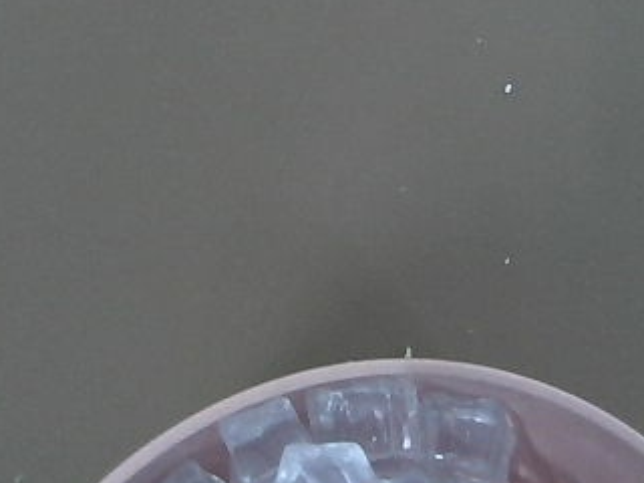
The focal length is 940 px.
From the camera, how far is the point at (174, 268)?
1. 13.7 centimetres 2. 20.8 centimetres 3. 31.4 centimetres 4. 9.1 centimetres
3
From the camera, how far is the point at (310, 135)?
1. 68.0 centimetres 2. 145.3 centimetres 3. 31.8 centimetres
3
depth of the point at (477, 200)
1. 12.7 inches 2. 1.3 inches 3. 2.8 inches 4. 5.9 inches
1
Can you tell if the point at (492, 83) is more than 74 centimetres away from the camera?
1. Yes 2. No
2
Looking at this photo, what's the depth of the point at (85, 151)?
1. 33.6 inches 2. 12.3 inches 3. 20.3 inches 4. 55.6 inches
2
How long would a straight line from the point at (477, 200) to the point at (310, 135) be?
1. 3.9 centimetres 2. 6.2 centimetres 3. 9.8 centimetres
2
